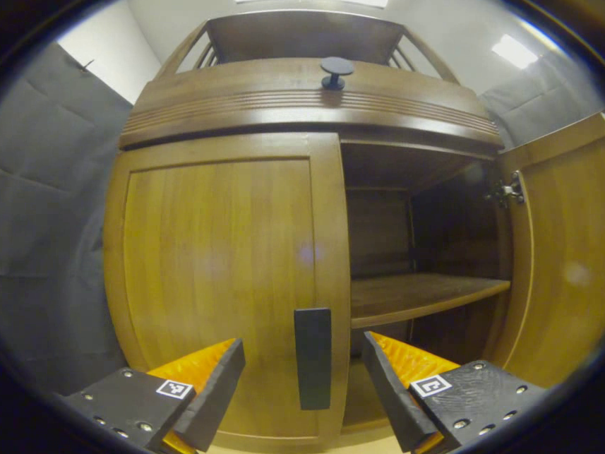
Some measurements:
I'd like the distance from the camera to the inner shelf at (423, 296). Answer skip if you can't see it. 28.5 centimetres
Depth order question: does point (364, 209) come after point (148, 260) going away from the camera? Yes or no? yes
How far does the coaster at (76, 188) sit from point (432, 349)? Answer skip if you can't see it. skip
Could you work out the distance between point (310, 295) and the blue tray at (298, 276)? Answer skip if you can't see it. skip
